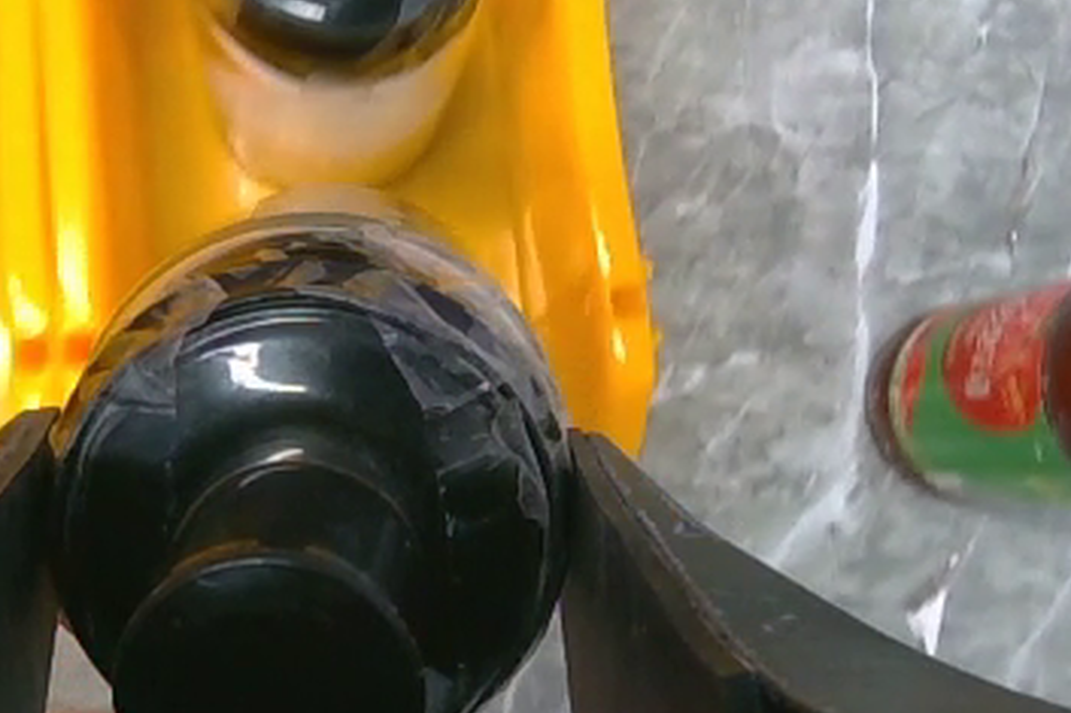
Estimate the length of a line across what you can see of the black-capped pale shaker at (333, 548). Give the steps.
Actual size ≈ 5.7 cm
Edges: (121, 314), (478, 707)
Size in the image = √((478 − 121)² + (707 − 314)²) = 531 px
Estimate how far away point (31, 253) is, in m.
0.240
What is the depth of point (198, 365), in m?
0.121
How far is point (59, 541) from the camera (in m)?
0.126
